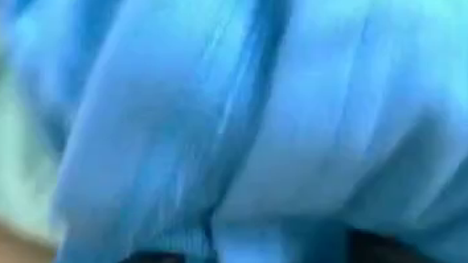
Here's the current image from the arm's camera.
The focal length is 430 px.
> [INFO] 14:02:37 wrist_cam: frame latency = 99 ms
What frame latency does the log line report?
The log line reports a frame latency of 99 ms.
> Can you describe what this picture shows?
It is a blurry close-up of folded blue fabric that fills most of the view, with a pale patch to the left and dark shapes at the bottom.
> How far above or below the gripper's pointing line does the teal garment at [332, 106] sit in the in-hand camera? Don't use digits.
up by four centimetres
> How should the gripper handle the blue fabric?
Pinch a raised fold gently and lift slowly so the fabric doesn't snag or slip.
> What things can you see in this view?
There is blue fabric with folds, a pale greenish area at the left, and some dark shapes along the bottom edge.
